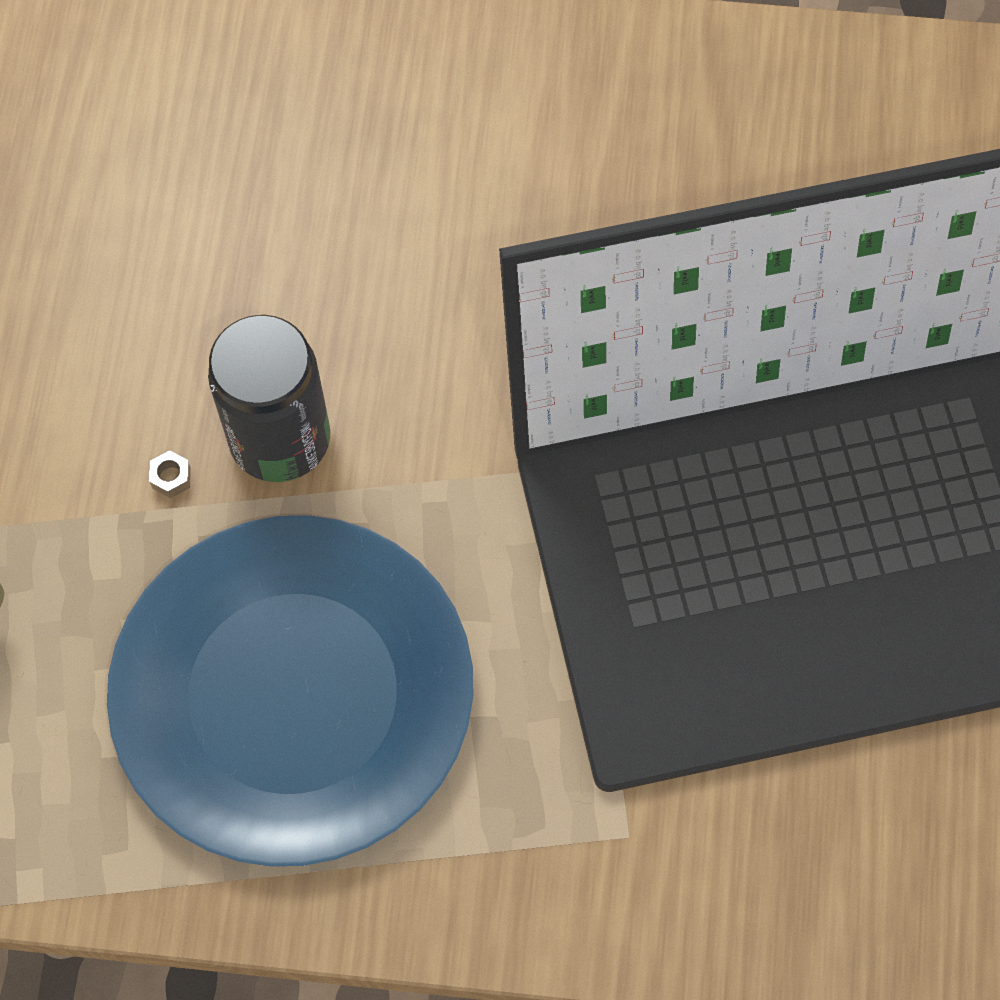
Input: The spot at pixel column 651, row 367 is how far from the nut at column 164, row 464?
1) 1.1 ft
2) 1.7 ft
Output: 1
Input: Give the depth of the spot at pixel column 769, row 308 relative to the camera.
1) 4.6 ft
2) 1.6 ft
3) 2.7 ft
Output: 1
Input: So how far away from us is the jar at column 269, row 398 in this picture?
1) 4.6 ft
2) 2.3 ft
Output: 1
Input: Is the plate at column 290, row 690 out past 3.2 ft from the camera?
1) No
2) Yes
Output: 2
Input: camera to the laptop at column 767, row 465 distance pls
1) 2.0 ft
2) 4.9 ft
3) 3.1 ft
Output: 2
